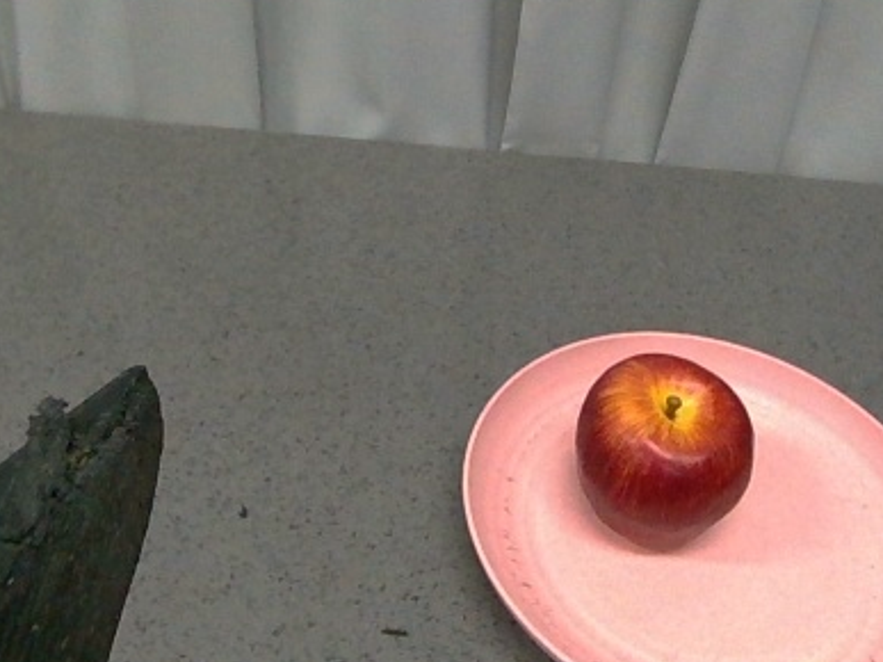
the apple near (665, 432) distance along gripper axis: 8.7 in
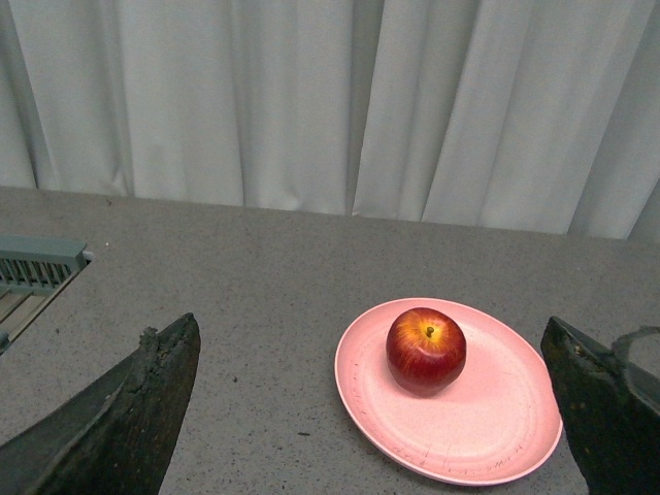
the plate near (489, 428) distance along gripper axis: 7.0 in
